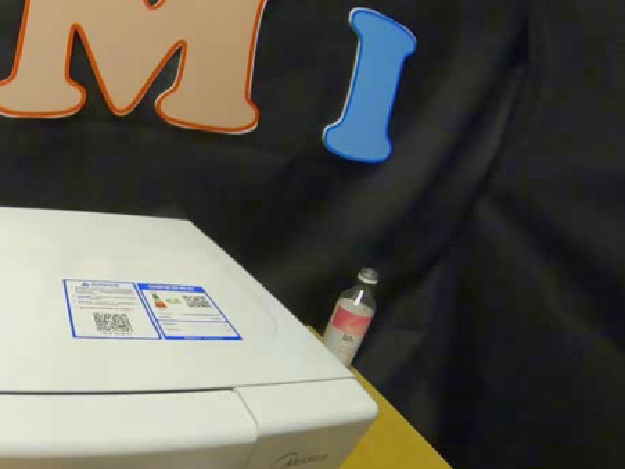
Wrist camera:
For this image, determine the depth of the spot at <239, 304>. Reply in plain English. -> The distance from the camera to the spot at <239, 304> is 26.4 centimeters.
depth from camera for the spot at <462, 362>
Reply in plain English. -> The distance from the camera to the spot at <462, 362> is 103.8 centimeters.
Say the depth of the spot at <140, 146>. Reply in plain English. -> The spot at <140, 146> lies at roughly 57.7 centimeters from the camera.
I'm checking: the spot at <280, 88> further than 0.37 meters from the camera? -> yes
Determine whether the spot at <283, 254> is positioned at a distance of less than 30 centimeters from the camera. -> no
